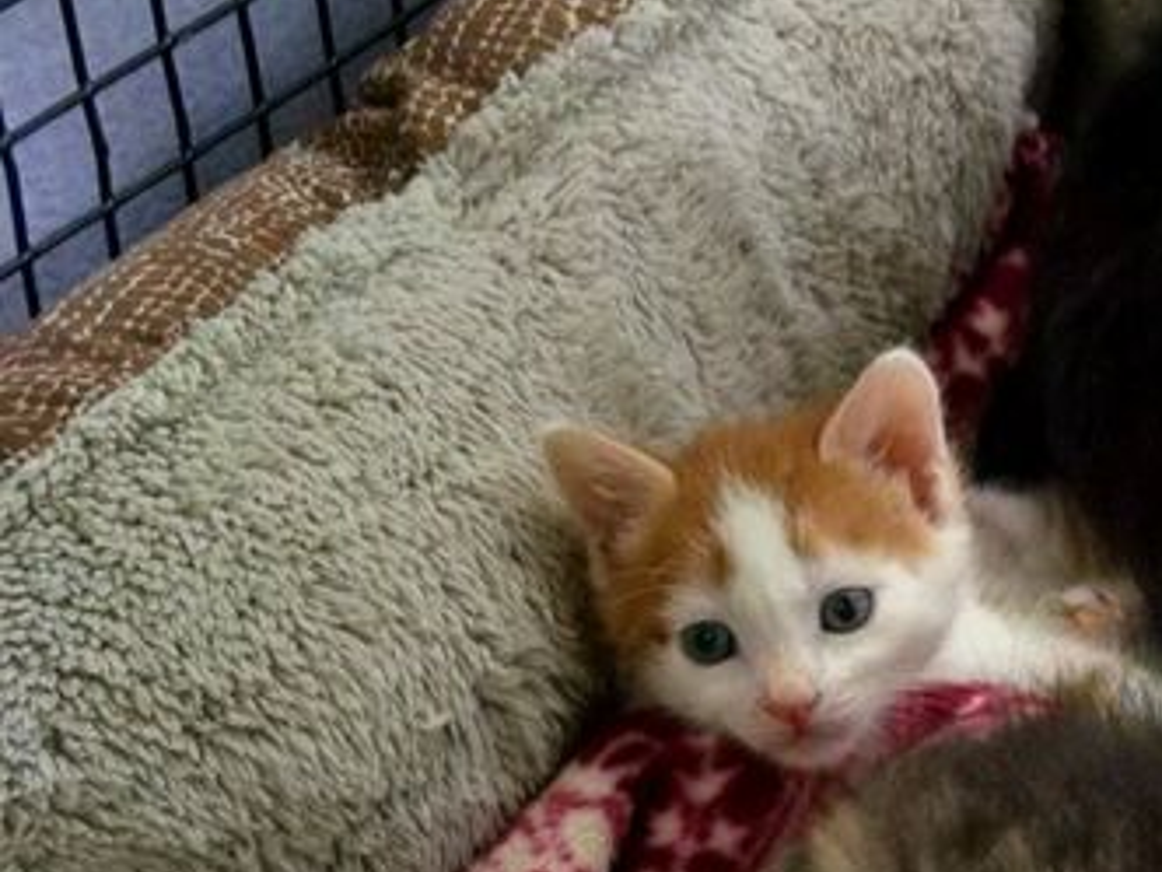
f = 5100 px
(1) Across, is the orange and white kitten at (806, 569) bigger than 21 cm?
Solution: Nope.
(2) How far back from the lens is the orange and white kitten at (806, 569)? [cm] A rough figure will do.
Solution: 110 cm.
